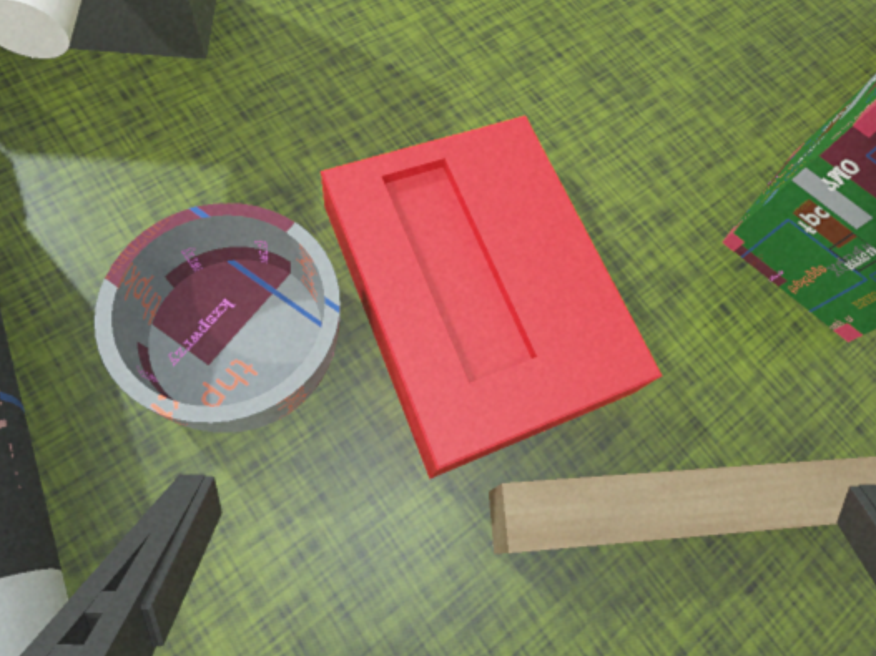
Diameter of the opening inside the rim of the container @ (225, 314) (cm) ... 4.2
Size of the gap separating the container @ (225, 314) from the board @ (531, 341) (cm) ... 0.6
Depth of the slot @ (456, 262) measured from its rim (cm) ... 0.4
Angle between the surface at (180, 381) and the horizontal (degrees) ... 0
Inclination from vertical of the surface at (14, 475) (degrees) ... 13
